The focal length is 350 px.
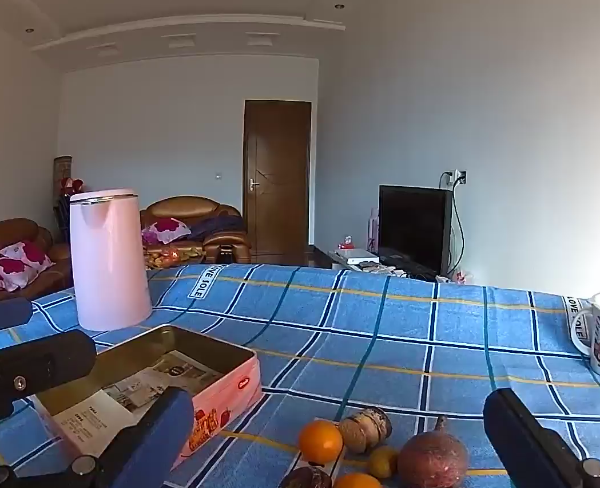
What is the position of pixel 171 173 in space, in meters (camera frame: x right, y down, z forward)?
(-1.635, -0.917, 4.228)

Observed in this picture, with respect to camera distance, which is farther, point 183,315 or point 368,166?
point 368,166

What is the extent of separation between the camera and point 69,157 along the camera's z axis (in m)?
3.834

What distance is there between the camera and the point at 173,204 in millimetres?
3943

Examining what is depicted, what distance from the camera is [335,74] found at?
3.766m

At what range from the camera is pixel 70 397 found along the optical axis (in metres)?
0.288

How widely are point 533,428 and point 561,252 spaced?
1389 millimetres

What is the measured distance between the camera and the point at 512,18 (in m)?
1.183

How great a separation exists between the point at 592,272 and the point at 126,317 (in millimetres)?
1392

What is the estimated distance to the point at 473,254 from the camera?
164.5 cm

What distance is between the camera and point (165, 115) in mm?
4099

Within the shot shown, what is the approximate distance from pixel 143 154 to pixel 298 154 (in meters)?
2.047

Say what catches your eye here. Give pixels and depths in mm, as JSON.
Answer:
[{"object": "shallow rectangular tin box", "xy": [225, 398], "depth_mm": 285}, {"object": "tall plastic kettle", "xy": [107, 261], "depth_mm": 489}, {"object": "blue checked tablecloth", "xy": [390, 330], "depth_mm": 468}, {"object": "dull purple-brown round fruit", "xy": [431, 454], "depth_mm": 187}]

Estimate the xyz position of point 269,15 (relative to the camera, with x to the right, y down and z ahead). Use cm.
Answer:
(-40.1, -254.9, 330.2)

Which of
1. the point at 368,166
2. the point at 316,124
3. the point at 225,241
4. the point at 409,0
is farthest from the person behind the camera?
the point at 316,124

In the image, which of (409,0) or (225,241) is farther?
(225,241)

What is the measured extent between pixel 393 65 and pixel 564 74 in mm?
1617

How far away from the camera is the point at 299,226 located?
4.825 meters
